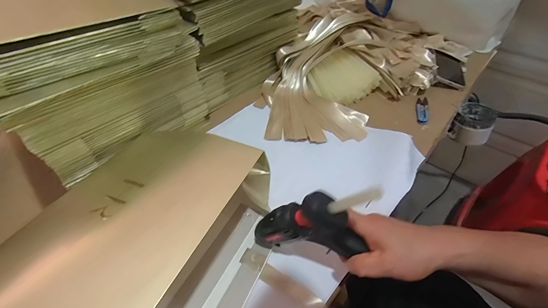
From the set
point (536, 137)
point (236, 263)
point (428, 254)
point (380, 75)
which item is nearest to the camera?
point (428, 254)

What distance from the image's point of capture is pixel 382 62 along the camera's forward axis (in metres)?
0.661

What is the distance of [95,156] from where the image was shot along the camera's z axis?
49.0cm

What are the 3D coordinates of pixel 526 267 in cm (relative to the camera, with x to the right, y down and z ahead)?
(26.0, 11.8, 27.5)

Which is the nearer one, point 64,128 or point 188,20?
point 64,128

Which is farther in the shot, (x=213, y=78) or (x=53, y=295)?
(x=213, y=78)

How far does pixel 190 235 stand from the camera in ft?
1.904

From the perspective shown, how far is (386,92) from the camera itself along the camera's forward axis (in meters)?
0.674

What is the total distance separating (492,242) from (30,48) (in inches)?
23.51

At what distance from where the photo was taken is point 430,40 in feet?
2.675

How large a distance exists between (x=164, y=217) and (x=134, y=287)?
5.49 inches

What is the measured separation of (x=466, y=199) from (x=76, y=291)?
1.444 m

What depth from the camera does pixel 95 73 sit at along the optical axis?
39.4 cm

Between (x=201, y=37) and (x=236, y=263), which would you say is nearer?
(x=236, y=263)

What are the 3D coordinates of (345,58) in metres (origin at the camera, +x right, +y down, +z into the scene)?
(0.188, -0.250, 0.695)

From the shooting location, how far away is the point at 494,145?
115.9 centimetres

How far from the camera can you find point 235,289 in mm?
439

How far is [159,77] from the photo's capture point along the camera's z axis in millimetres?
504

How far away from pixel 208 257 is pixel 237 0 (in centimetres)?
49.4

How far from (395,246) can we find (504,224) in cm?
79.0

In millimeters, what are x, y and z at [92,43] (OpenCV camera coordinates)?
(-255, -155, 373)

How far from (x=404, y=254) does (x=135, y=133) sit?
1.653 feet

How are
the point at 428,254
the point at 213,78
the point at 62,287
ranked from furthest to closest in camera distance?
the point at 213,78
the point at 62,287
the point at 428,254
